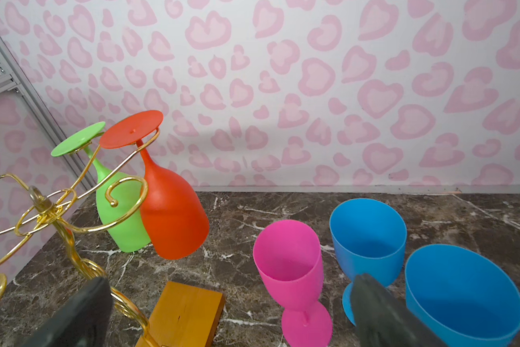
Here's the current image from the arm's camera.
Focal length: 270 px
Input: What forward distance along the gripper's pointing direction separates the fingertips from the green goblet at (129, 234)?
(1) 13.1 cm
(2) 7.9 cm
(3) 4.8 cm
(4) 21.5 cm
Output: 4
Input: Find the left/right offset of the green goblet at (129, 234) relative to the tips of the gripper.
(1) left by 13.6 cm
(2) right by 13.6 cm
Output: 1
